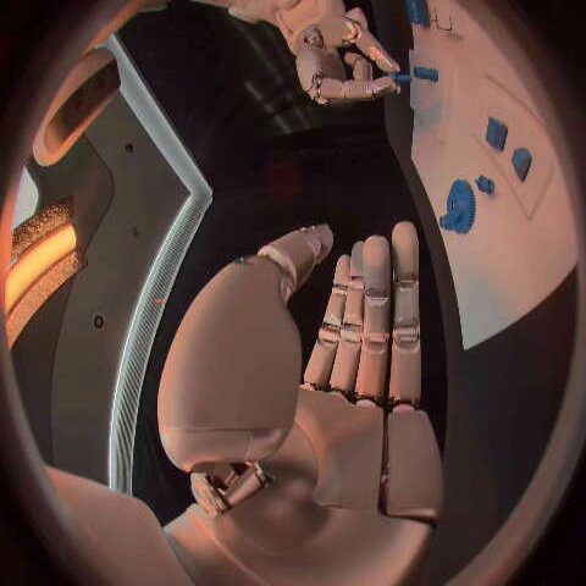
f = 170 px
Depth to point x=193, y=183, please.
~142.0 cm
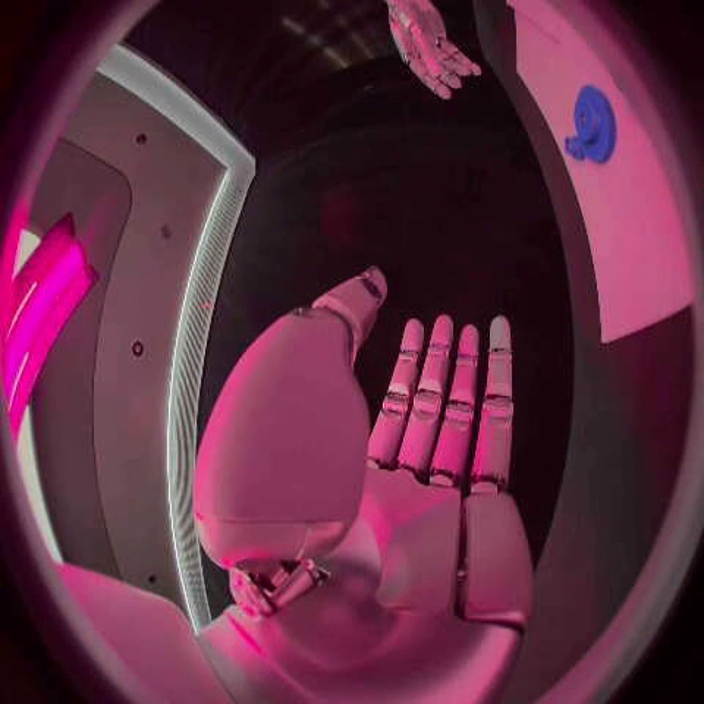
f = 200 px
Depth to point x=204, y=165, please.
~103.6 cm
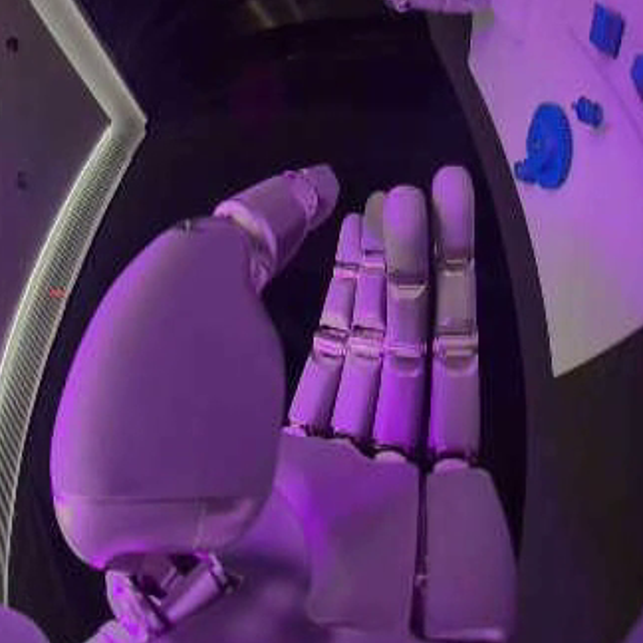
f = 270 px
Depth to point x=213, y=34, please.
~92.0 cm
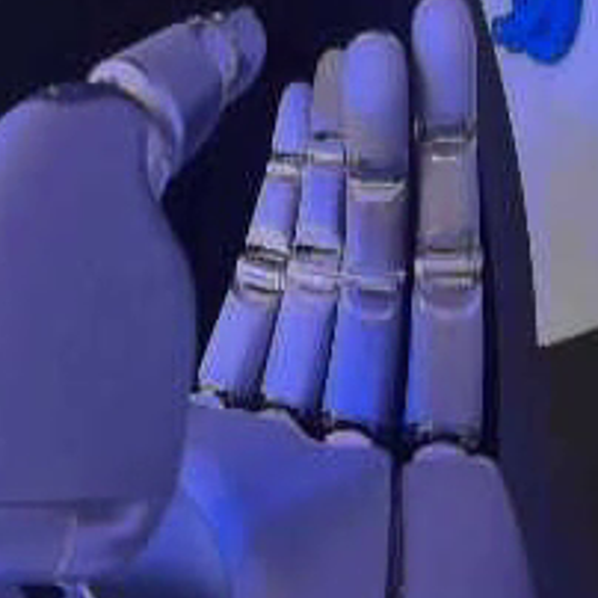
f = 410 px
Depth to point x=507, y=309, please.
~31.2 cm
